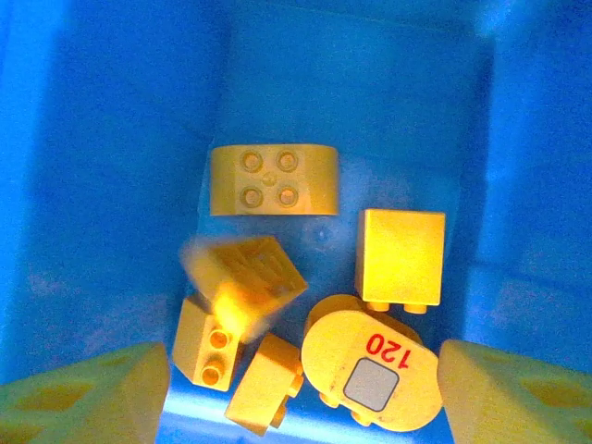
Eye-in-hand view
I'm trying to tell which is farther from the camera, pixel <68, 113> or pixel <234, 388>. Answer: Pixel <234, 388>.
how far away is pixel <42, 400> from the camera in this shot
In cm, please. Answer: 6.8 centimeters.
What is the depth value of pixel <284, 326>? In cm, please. Answer: 18.0 centimeters.
Camera distance of pixel <459, 94>? In cm, please. Answer: 17.7 centimeters.
How far is pixel <466, 255> from me, looking through this camera? In cm, please. Answer: 16.5 centimeters.
Please tell me the depth of pixel <452, 76> as seen from the camera. In cm, please. Answer: 17.7 centimeters.
